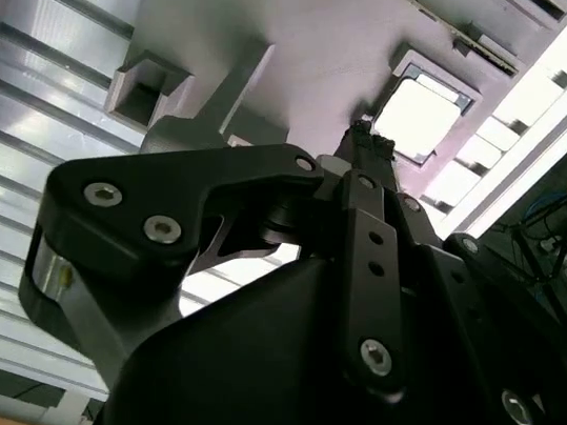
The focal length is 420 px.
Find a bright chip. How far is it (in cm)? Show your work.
Pixel: (418, 118)
Endpoints: (396, 149), (435, 92)
Span in pixels = √((435 - 396)² + (149 - 92)²) = 69 px
True span ≈ 4.3 cm
Depth = focal length × true span / span in pixels = 420 × 4.3 / 69 = 26.2 cm
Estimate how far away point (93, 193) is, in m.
0.07
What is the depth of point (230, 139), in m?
0.24
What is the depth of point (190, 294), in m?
0.38
